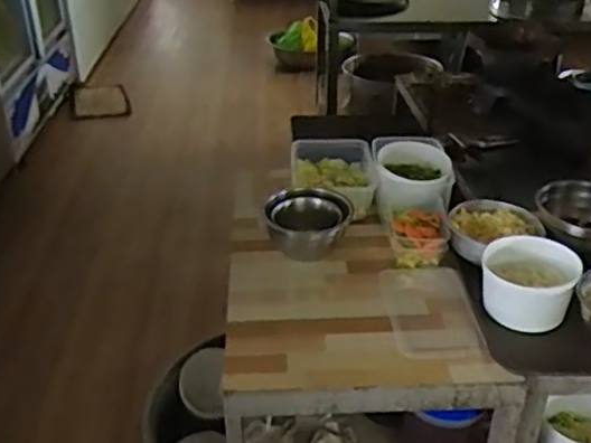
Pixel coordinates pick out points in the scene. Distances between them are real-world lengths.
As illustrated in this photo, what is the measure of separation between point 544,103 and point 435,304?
96.0cm

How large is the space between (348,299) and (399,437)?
0.946 ft

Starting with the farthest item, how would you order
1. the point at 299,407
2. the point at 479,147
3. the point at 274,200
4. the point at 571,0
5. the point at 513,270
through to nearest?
1. the point at 571,0
2. the point at 479,147
3. the point at 274,200
4. the point at 513,270
5. the point at 299,407

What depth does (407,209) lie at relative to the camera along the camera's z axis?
1.506 metres

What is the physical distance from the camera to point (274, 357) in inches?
46.82

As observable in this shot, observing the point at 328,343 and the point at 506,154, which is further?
the point at 506,154

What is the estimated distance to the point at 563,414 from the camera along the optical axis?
1.376m

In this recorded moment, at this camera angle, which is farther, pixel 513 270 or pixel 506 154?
pixel 506 154

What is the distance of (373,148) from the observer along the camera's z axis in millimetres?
1602

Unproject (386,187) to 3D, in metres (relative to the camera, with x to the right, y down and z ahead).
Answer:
(0.203, -0.076, 1.538)

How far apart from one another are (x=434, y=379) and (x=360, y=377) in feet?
0.405

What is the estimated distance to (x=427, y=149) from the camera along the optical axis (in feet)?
5.286

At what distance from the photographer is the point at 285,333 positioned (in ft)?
4.100

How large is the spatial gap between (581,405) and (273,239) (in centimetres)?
69.5

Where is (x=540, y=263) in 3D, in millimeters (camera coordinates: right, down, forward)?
(459, 79, 1291)

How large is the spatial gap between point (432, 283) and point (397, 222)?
5.89 inches

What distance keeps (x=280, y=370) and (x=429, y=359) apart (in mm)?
258

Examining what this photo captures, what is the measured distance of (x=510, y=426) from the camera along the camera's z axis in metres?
1.192

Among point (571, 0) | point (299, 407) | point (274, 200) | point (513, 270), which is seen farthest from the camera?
point (571, 0)

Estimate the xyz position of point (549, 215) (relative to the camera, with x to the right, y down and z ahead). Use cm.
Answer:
(54.7, -1.3, 148.3)

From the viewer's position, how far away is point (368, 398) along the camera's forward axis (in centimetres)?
114.8

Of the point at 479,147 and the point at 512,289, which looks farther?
the point at 479,147

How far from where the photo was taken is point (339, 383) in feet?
3.811
